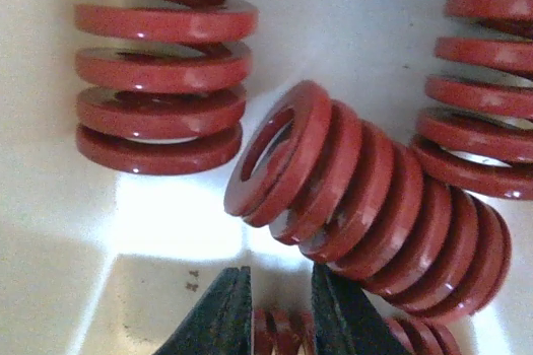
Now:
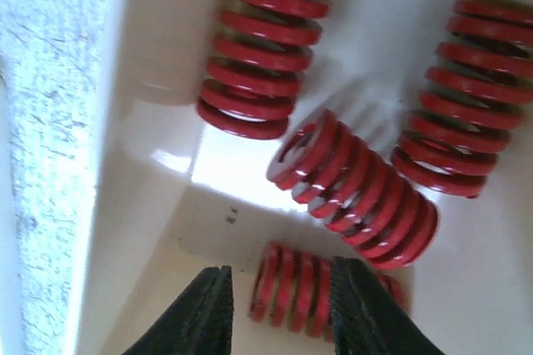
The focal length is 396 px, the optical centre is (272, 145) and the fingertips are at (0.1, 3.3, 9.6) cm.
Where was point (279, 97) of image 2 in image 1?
[214, 92]
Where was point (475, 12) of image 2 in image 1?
out of view
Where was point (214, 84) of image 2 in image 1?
[97, 96]
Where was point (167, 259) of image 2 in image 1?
out of view
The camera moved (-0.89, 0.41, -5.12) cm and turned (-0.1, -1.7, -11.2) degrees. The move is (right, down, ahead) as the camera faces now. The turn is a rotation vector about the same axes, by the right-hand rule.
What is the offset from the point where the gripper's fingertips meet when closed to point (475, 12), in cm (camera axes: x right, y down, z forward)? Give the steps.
In image 1: out of view, so can't triangulate
Estimated depth ~ 10.4 cm
Right of the camera = (x - centre x) * depth / focal length = (475 - 272) * 10.4 / 396 = 5.3 cm
Down from the camera = (y - centre y) * depth / focal length = (12 - 145) * 10.4 / 396 = -3.5 cm
Offset = (right, down, depth) - fingertips = (5.3, -3.5, 10.4) - (0.1, 3.3, 9.6) = (5.2, -6.8, 0.8) cm
If I closed now, would that point be between the fingertips? no
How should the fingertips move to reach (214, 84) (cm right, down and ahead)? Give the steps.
In image 1: (97, 96)
Lens distortion: small
Without the rotation = (97, 96) rotated by (0.1, 1.7, 11.2) degrees = (123, 64)
Shift in x = 123 - 214 = -91 px
Pixels from centre = 123 - 272 = -149 px
Depth = (focal length * move right - pixels from centre * move ahead) / shift = (396 * (-0.89) - (-149) * (-5.12)) / (-91) = (-352.44 - 762.88) / (-91) = -1115.32 / (-91) = 12.3 cm
Right of the camera = (x - centre x) * depth / focal length = (214 - 272) * 12.3 / 396 = -1.8 cm
Down from the camera = (y - centre y) * depth / focal length = (84 - 145) * 12.3 / 396 = -1.9 cm
Offset = (right, down, depth) - fingertips = (-1.8, -1.9, 12.3) - (0.1, 3.3, 9.6) = (-1.9, -5.2, 2.7) cm
If I closed now, would that point be between the fingertips? no
